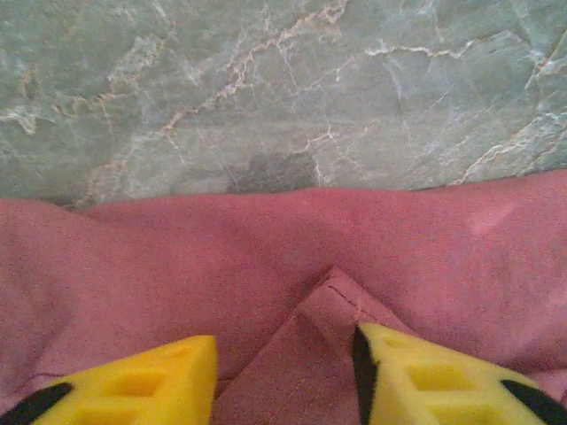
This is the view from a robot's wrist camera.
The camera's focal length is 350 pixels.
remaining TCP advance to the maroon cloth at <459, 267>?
The maroon cloth at <459, 267>: 28 millimetres.
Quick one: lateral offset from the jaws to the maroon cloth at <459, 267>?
Roughly 58 millimetres right for the maroon cloth at <459, 267>.
